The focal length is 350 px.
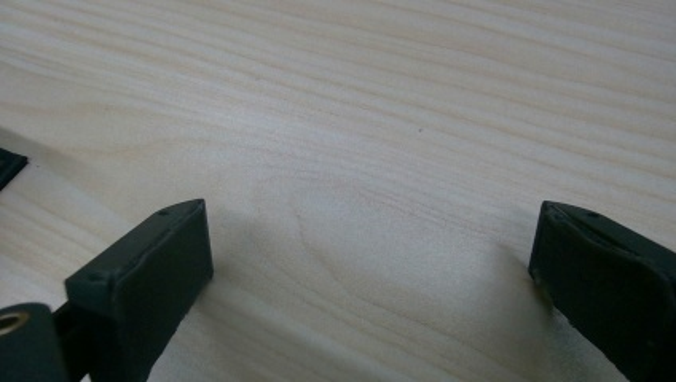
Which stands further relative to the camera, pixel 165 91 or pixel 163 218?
pixel 165 91

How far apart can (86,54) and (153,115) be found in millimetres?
47

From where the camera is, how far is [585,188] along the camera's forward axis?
0.356 ft

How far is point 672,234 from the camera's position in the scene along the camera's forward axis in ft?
0.332

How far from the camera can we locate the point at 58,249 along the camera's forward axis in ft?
0.334

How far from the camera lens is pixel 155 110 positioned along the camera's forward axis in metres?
0.125

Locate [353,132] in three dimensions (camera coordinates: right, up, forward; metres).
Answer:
(0.005, 0.020, 0.120)

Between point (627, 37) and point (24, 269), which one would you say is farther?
point (627, 37)

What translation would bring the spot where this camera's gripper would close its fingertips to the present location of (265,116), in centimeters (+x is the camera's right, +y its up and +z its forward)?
(-3.4, 3.3, 1.1)

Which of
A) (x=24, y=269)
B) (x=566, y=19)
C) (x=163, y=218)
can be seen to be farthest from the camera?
(x=566, y=19)

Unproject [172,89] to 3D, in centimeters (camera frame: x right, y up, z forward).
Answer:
(-6.2, 3.8, 13.0)

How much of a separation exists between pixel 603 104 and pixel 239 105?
5.17 inches

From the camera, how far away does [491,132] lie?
119 millimetres

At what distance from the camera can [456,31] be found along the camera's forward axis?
14.3 centimetres

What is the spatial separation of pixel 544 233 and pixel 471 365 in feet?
0.123

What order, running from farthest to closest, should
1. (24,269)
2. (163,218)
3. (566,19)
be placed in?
(566,19), (24,269), (163,218)

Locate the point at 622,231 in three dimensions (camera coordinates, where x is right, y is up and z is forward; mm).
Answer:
(56, -8, 68)

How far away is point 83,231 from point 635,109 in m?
0.189

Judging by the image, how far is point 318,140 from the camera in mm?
118

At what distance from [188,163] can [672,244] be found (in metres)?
0.149

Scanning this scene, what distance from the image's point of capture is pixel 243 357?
0.289ft

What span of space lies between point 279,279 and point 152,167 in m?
0.058

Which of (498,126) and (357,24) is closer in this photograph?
(498,126)

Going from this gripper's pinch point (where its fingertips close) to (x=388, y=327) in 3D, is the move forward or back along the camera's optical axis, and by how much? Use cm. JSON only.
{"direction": "back", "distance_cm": 2.2}

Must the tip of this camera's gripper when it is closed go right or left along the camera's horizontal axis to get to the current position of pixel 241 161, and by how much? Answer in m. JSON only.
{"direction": "left", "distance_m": 0.041}

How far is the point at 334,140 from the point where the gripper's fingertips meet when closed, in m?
0.026

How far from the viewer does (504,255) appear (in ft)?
0.325
